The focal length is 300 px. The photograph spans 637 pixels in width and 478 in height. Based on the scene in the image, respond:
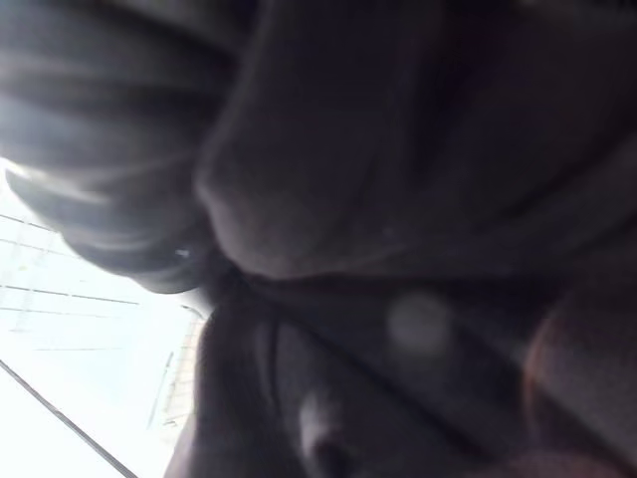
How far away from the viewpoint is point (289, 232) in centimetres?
6.4

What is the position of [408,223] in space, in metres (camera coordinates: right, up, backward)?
(0.021, 0.006, -0.065)

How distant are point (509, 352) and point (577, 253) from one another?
26 millimetres

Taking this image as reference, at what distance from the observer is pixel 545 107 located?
2.25 inches

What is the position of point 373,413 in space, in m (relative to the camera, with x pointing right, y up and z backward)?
(0.012, -0.031, -0.057)

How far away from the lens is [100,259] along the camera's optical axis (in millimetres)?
80

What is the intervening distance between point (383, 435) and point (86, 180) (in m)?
0.08

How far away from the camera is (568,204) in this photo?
6.1 cm

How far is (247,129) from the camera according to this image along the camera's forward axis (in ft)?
0.19

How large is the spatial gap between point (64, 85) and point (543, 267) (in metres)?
0.10

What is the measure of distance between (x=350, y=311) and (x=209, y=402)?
0.110 ft

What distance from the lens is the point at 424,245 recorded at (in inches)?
2.61

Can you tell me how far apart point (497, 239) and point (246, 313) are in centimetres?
5.8

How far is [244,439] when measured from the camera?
5.6cm

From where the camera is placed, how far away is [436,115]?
2.24 inches

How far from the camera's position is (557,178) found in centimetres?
6.0

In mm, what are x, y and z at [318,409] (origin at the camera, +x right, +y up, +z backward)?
(2, -30, -57)
